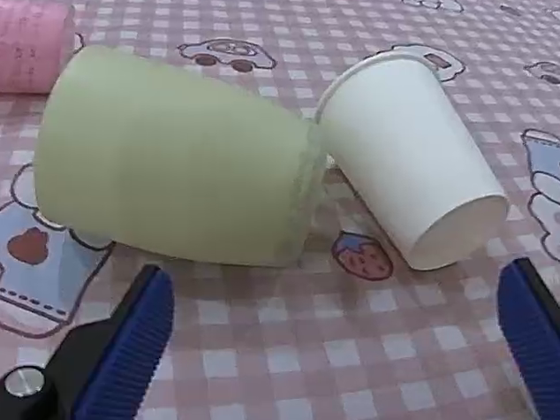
Can the hand, opened 4 centimetres, get around the white paper cup near [395, 133]? Answer yes or no.
No.
Distance of the white paper cup near [395, 133] from the lens? [cm]
Approximately 24.6 centimetres.
How long does the white paper cup near [395, 133] measure from end to end? [cm]
Approximately 10.5 centimetres.
How far are the pink cup near [17, 42] and the white paper cup near [395, 133] from each other? [cm]
Approximately 21.4 centimetres.
